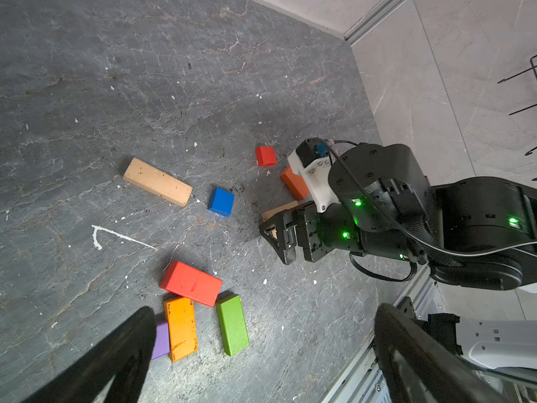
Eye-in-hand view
- If someone named the wrong side of the red cube at (265, 153) for the long tan block at (142, 174) from the camera's view, which side would a correction say: right or left?
- left
- Suppose the frame gets spun around a half turn. Would the long tan block at (142, 174) then be to the left or right of the green bar?
- right
- Suppose the red cube at (265, 153) and the long tan block at (142, 174) were aligned directly in front of the lens, one behind the other. Which would hide the other, the red cube at (265, 153) or the long tan block at (142, 174)?
- the long tan block
- Under the convention that brightness falls off with distance from the lens in a depth image, which object shows up more dimly, the long tan block at (142, 174) or the red cube at (265, 153)?
- the red cube
